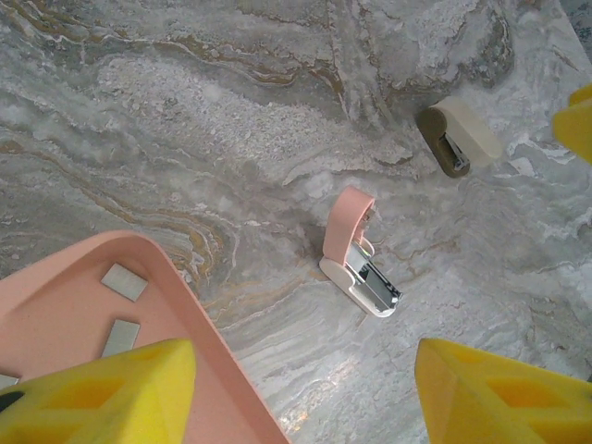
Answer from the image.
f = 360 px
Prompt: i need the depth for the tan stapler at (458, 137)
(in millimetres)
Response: 283

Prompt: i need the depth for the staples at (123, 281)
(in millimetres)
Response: 185

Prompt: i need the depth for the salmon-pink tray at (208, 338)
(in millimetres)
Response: 175

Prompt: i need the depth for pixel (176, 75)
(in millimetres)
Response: 224

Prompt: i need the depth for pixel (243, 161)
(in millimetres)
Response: 233

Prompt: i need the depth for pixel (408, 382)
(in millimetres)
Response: 255

